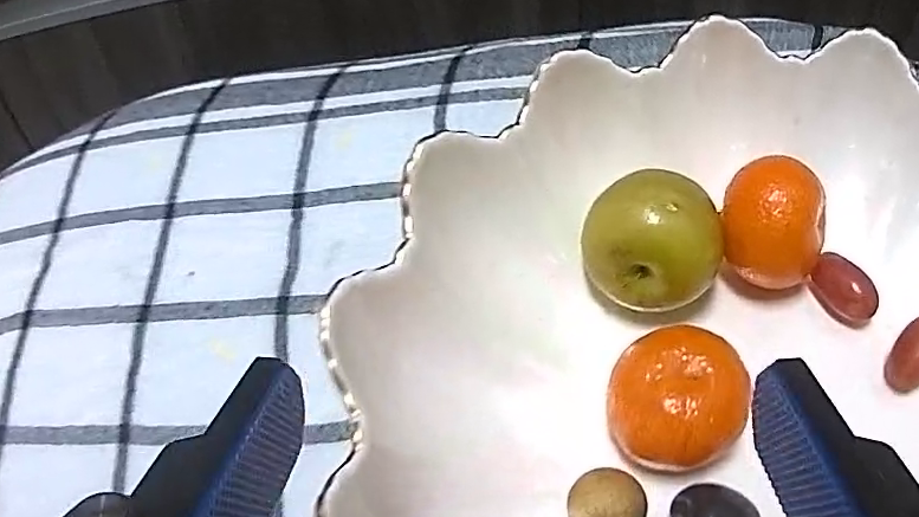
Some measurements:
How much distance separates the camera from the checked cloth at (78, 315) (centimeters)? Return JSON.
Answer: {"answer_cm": 25.5}
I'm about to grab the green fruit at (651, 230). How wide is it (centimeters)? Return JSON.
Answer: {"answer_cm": 4.6}
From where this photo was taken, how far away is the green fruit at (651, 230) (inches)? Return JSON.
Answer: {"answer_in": 8.9}
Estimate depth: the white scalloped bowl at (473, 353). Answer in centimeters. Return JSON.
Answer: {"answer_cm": 22.5}
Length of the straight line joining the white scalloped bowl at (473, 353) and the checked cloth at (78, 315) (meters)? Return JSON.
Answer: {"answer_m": 0.171}
